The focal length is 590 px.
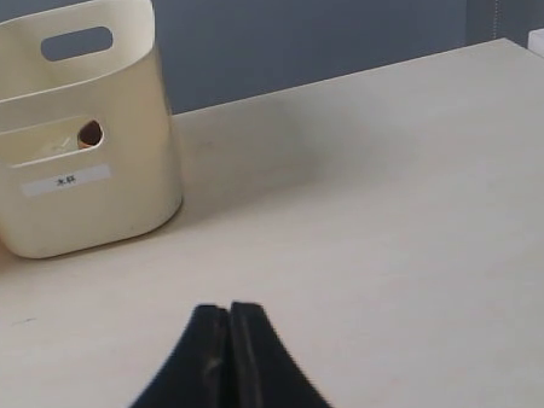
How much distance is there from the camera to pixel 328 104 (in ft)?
2.070

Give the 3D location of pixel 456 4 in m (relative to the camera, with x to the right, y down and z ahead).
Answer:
(0.295, -0.322, 0.978)

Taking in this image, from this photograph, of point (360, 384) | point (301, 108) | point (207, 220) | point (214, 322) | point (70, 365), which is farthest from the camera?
point (301, 108)

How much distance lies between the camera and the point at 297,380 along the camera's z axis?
0.088m

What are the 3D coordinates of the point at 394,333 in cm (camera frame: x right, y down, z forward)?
(7.2, 7.7, 36.3)

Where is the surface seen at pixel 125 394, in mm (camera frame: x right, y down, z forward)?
(-87, 113, 354)

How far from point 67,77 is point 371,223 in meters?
0.367

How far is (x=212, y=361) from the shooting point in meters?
0.092

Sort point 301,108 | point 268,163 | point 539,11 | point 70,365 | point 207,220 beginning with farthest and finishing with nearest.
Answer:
point 539,11 → point 301,108 → point 268,163 → point 207,220 → point 70,365

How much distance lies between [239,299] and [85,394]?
0.373 ft

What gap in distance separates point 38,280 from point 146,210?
99mm

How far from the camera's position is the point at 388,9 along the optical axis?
0.964m

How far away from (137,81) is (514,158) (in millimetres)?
304

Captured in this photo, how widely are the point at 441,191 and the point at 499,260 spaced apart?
8.7 centimetres

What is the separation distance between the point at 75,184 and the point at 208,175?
0.461 feet

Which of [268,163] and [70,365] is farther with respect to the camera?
[268,163]

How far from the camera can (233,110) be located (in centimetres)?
65.6

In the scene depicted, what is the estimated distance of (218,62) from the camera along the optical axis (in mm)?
966

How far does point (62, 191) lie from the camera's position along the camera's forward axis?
1.449 feet

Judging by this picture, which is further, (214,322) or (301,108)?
(301,108)

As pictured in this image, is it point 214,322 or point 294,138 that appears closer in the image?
point 214,322

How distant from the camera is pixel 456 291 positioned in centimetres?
38.4

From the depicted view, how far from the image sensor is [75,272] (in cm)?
45.8
